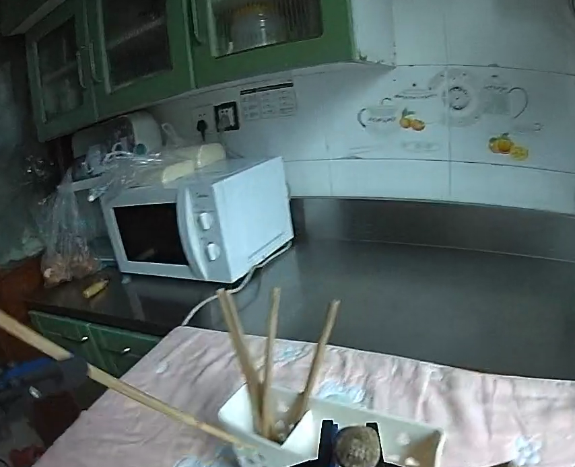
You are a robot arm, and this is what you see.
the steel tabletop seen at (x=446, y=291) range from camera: 32.0 inches
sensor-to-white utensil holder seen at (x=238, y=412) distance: 14.4 inches
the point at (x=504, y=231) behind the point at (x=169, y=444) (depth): 18.1 inches
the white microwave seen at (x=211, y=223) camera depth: 36.4 inches
